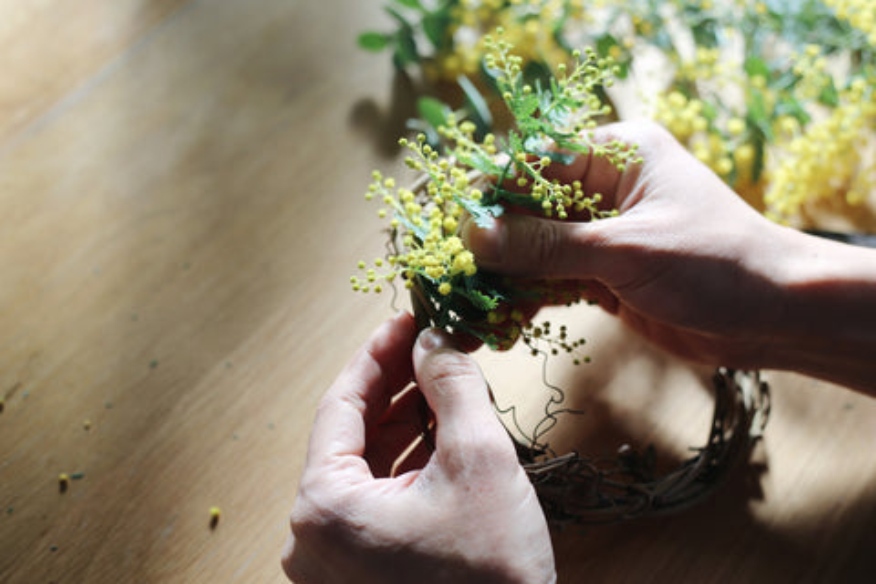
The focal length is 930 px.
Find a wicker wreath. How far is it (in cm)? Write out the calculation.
Position in the image: (634, 469)
Opposite edges: (426, 440), (761, 433)
Size in pixels = sqrt((761 - 426)^2 + (440 - 433)^2) = 335 px
Actual size ≈ 17.5 cm
Depth = focal length * actual size / size in pixels = 930 * 17.5 / 335 = 48.6 cm
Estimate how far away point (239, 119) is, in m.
0.607
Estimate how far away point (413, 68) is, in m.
0.623
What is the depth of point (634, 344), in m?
0.550
